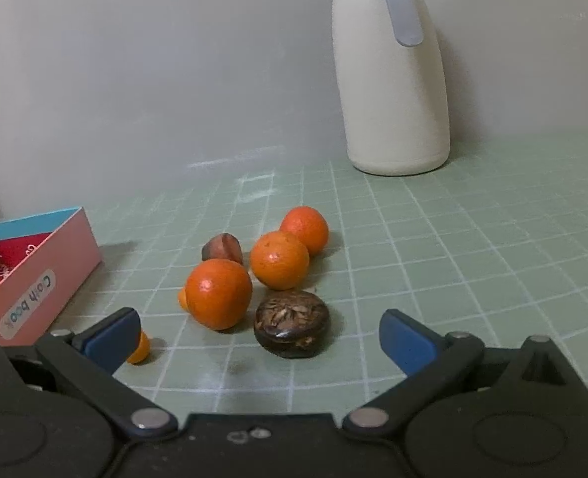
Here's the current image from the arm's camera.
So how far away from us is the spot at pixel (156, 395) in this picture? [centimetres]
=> 17.6 cm
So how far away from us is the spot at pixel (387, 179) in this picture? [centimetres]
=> 39.7 cm
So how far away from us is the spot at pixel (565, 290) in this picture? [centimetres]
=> 18.8 cm
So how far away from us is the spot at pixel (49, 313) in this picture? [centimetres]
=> 23.9 cm
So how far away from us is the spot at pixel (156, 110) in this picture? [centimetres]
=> 50.6 cm
